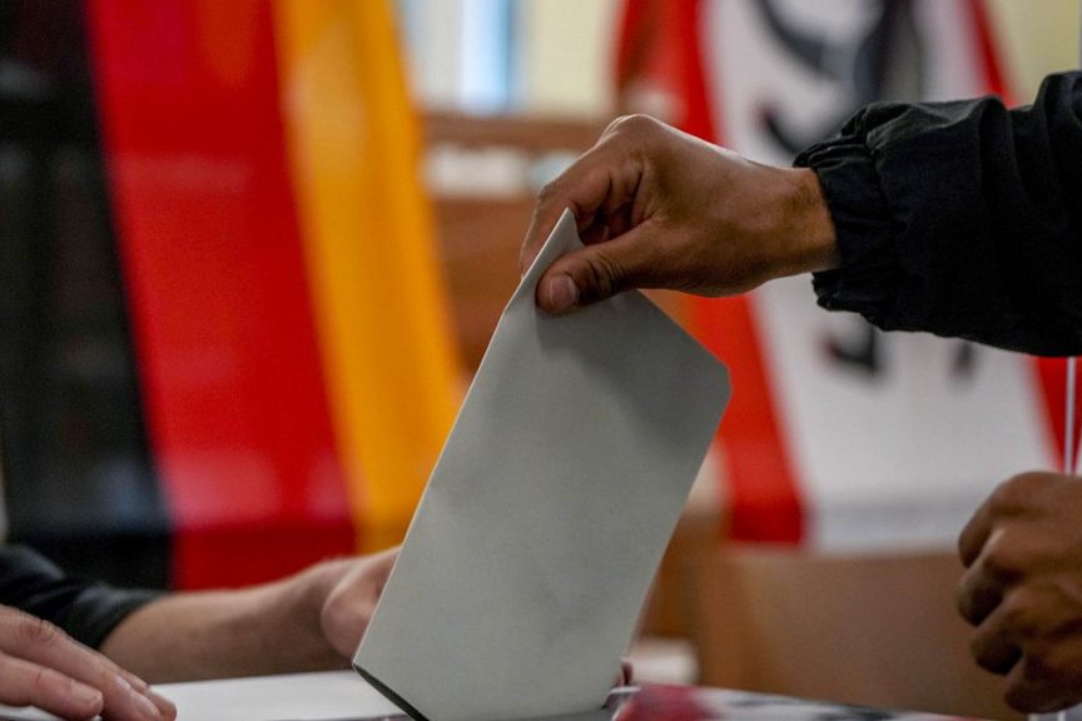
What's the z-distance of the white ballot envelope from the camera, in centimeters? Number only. 90.6
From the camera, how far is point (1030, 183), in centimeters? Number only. 104.2
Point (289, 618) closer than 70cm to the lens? nope
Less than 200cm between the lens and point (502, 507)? yep
